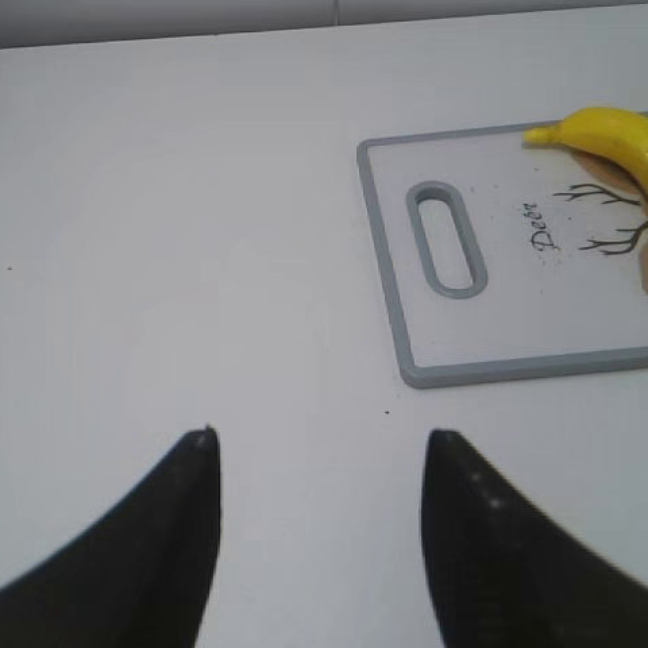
**If the end effector travels 0.1 metres straight along where it's pointed, does it stop short of the board at pixel 415,326?
A. Yes B. No**
A

**What's the left-right separation from the fingertips to the board at pixel 415,326?
A. left: 0.062 metres B. right: 0.062 metres**
B

